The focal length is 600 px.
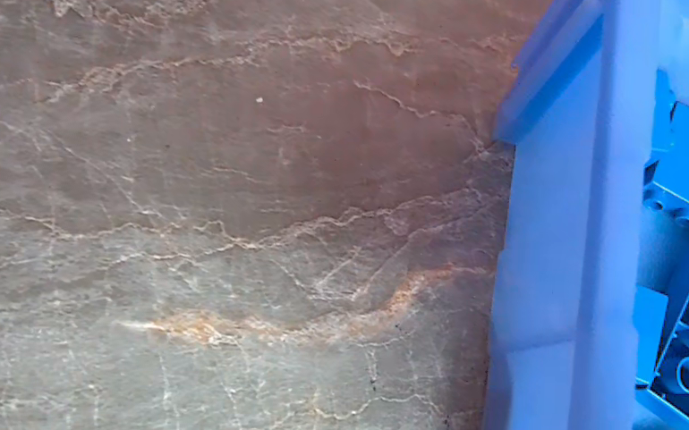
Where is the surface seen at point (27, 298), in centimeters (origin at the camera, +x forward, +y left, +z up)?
(22.7, 10.5, -2.8)

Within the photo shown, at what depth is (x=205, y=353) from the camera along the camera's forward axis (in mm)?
226

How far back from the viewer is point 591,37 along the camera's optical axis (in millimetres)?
165

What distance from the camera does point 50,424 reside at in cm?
21.8

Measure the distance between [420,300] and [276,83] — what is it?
0.098 m

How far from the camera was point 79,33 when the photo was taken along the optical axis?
0.251m

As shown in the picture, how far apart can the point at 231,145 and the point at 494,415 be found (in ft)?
0.450

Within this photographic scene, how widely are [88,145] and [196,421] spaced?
0.101m

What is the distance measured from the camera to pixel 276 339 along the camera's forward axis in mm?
228

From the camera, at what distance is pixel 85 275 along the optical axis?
230 mm

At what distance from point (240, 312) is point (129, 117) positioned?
80mm

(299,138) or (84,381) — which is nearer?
(84,381)

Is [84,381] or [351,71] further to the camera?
[351,71]

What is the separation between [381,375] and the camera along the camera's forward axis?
0.227m

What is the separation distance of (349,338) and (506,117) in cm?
10.2

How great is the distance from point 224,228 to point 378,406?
0.085 m

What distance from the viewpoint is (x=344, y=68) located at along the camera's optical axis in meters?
0.255

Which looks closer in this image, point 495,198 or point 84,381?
point 84,381

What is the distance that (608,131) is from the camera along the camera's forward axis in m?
0.136

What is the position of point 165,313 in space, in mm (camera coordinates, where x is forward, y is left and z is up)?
(228, 61, -34)

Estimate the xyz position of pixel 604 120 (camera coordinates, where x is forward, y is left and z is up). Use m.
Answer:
(0.138, -0.063, 0.021)
